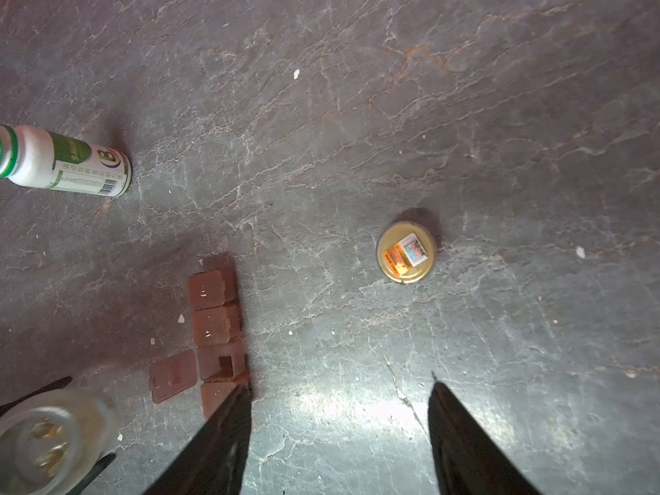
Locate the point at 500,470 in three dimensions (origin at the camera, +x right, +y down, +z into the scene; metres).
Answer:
(0.036, 0.044, 0.062)

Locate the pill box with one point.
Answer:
(215, 316)

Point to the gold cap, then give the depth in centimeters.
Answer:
(406, 251), 19.2 centimeters

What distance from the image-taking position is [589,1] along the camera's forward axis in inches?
6.34

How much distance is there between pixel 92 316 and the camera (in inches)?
14.09

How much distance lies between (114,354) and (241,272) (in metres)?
0.202

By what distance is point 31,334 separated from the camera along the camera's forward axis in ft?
1.360

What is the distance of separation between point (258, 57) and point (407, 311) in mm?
238

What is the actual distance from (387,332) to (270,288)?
0.104 m

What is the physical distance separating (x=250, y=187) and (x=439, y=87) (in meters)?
0.168

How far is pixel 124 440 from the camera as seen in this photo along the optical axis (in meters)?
0.334

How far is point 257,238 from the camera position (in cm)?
25.9

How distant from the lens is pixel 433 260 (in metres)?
0.187

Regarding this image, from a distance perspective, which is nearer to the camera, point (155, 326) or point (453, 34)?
point (453, 34)

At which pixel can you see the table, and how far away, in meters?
(556, 141), 0.169 meters

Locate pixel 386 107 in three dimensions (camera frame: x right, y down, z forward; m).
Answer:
(0.042, -0.096, 0.211)

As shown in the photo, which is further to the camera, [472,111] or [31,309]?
[31,309]

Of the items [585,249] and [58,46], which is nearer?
[585,249]

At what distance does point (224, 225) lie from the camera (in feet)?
0.900

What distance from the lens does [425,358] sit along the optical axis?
20.2 centimetres
